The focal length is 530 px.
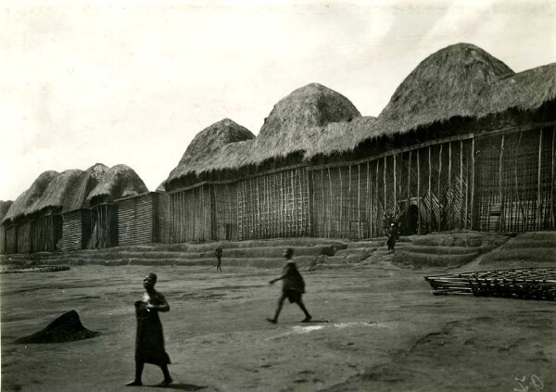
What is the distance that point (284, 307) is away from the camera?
6.95 m

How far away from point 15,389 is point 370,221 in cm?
1076

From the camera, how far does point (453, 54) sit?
13.2 meters

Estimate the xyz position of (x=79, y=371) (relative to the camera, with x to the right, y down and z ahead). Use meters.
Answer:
(-1.67, 1.47, 4.47)

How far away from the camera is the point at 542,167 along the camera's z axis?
400 inches

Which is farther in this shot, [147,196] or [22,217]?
[22,217]

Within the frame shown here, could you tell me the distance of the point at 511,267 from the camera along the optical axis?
8891mm

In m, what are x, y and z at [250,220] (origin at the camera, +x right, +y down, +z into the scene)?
(-0.85, 0.75, 16.45)

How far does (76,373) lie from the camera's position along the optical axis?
440 centimetres

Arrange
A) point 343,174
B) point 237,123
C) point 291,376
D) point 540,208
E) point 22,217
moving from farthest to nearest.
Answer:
point 22,217 > point 237,123 > point 343,174 > point 540,208 > point 291,376

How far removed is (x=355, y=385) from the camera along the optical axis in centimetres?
388

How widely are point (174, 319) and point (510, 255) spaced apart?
6.01 meters

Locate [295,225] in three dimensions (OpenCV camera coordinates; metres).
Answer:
(0.49, 0.84, 15.07)

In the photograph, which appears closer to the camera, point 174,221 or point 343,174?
point 343,174

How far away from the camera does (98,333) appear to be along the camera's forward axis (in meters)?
5.89

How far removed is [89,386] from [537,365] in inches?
138

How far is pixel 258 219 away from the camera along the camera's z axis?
16156 mm

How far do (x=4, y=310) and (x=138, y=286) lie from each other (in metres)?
2.97

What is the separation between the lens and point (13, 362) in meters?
4.84

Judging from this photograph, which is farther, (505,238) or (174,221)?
(174,221)

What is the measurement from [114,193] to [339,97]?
490 inches

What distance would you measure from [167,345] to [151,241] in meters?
17.1

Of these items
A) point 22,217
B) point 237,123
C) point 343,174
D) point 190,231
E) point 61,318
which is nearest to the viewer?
point 61,318
